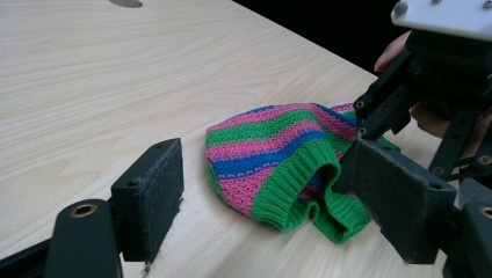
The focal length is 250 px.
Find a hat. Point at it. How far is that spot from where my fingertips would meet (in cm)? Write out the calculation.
Where the fingertips would meet: at (267, 155), depth ≈ 11.4 cm
Hat: at (273, 145), depth ≈ 18.9 cm
Forward = object depth - fingertip depth = 18.9 - 11.4 = 7.5 cm
Right of the fingertips ≈ 1.1 cm
Down from the fingertips ≈ -0.3 cm
Distance = sqrt(forward^2 + right^2 + down^2) = sqrt(7.5^2 + 1.1^2 + (-0.3)^2) = 7.6 cm
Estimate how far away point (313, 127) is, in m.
0.184
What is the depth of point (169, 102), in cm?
24.4
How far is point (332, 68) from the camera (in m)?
0.419
